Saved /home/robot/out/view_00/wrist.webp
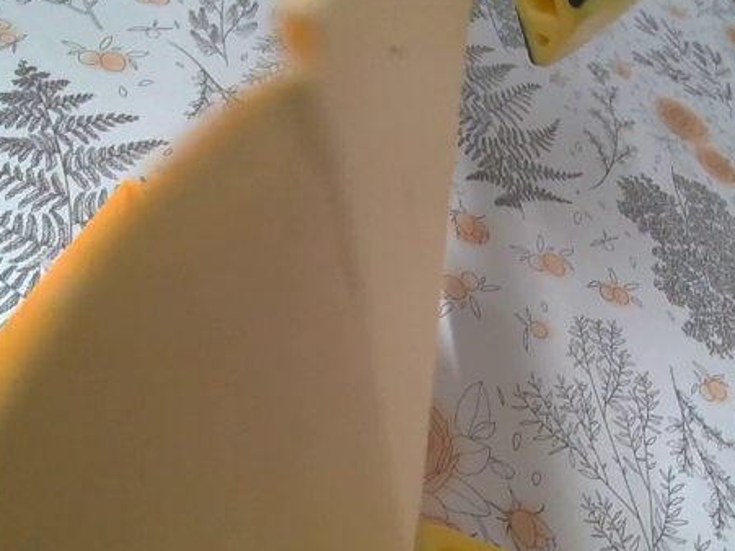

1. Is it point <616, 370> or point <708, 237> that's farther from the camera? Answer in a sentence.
Of point <616, 370> and point <708, 237>, the more remote from the camera is point <708, 237>.
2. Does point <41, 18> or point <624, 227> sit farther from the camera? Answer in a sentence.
Given point <41, 18> and point <624, 227>, the farther one from the lens is point <624, 227>.
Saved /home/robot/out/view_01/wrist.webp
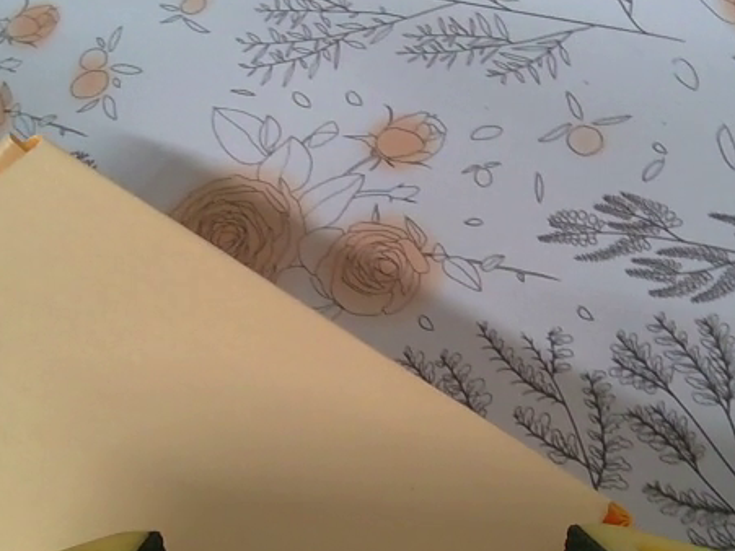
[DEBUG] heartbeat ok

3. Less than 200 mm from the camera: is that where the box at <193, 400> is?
Yes.
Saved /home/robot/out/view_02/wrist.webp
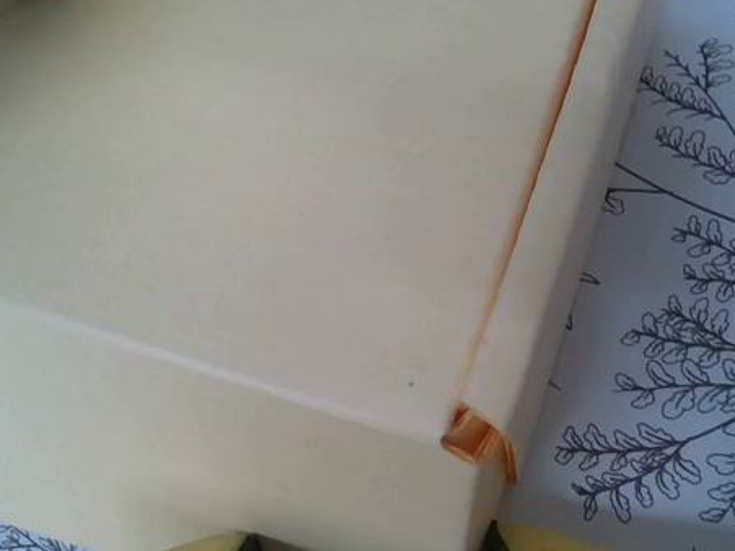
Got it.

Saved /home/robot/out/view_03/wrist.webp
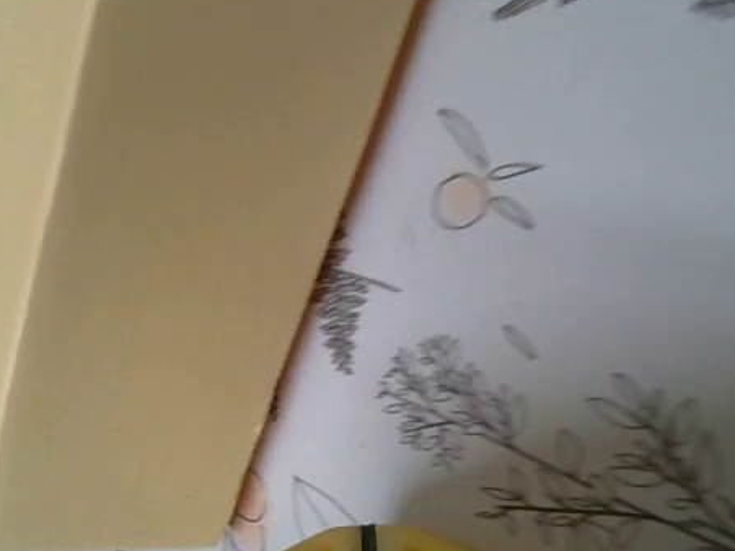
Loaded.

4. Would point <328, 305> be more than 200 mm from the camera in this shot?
No.
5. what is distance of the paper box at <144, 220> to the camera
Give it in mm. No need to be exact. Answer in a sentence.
The distance from the camera to the paper box at <144, 220> comes out to 82 mm.
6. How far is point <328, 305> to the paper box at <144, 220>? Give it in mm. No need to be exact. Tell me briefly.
Straight-line distance, point <328, 305> to the paper box at <144, 220>: 34 mm.
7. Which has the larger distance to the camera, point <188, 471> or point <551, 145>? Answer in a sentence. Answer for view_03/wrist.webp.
Depth comparison of point <188, 471> and point <551, 145>: the farther is point <188, 471>.
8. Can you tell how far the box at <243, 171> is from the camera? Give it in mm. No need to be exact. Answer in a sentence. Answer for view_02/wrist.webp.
Along the camera's viewing axis, the box at <243, 171> is 95 mm out.
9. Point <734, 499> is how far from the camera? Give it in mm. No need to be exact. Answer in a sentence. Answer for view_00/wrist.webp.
Point <734, 499> lies at roughly 261 mm from the camera.
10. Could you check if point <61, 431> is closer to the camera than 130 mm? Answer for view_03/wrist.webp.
Yes.
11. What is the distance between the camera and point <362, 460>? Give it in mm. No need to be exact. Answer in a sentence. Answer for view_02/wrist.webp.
Looking through the camera, point <362, 460> is about 77 mm away.
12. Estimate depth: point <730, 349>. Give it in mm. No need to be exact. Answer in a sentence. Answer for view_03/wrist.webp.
Point <730, 349> sits 67 mm from the camera.
